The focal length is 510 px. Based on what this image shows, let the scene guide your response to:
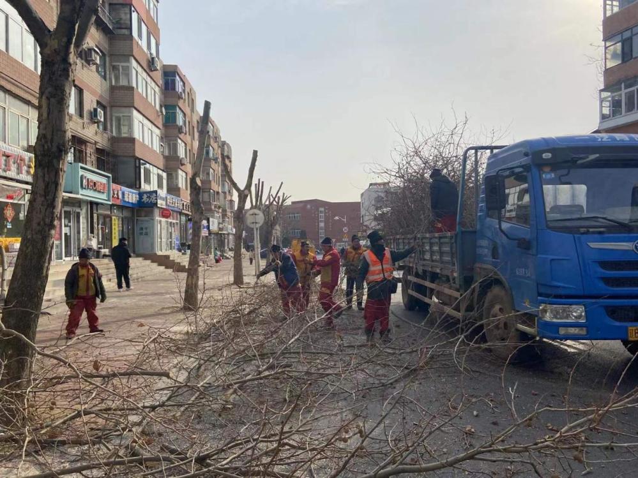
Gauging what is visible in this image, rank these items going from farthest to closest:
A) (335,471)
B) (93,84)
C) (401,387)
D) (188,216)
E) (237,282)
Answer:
(188,216)
(93,84)
(237,282)
(401,387)
(335,471)

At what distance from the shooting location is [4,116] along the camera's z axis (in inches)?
647

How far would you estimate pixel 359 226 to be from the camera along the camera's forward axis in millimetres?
15015

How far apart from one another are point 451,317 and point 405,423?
15.9 feet

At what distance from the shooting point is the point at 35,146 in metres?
4.66

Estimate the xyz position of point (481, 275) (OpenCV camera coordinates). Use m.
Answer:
(2.26, 0.51, 7.15)

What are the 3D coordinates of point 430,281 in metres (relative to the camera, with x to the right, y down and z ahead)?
(2.06, 0.78, 9.44)

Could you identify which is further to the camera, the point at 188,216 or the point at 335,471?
the point at 188,216

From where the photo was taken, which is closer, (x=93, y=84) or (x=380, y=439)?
(x=380, y=439)

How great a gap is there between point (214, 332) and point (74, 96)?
22.0 meters

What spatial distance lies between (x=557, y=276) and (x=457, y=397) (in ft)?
5.41

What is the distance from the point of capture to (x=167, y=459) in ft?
11.5

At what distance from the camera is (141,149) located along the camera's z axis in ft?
97.1

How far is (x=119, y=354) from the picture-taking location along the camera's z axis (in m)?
6.57

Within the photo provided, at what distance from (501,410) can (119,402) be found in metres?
3.51

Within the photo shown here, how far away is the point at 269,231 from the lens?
30533 mm

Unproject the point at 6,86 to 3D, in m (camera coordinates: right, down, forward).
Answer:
(-9.89, -4.83, 16.24)

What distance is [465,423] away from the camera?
462cm

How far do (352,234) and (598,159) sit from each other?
816cm

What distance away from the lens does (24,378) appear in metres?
4.46

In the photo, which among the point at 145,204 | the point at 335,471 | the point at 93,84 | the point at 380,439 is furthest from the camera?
the point at 145,204

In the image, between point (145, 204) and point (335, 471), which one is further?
point (145, 204)

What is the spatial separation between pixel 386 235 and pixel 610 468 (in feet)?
29.5
